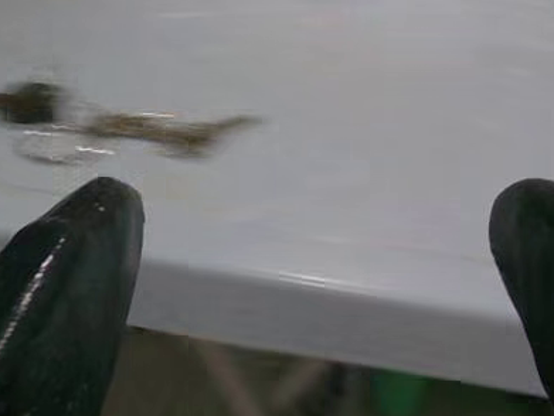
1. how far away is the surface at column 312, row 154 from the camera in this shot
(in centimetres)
Roughly 32.5 cm from the viewpoint.
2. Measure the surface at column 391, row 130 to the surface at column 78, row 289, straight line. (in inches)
Around 12.2 in.
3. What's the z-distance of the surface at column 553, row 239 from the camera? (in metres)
It's 0.084 m away.
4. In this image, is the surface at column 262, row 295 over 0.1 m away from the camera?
yes
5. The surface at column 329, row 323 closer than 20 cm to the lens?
no
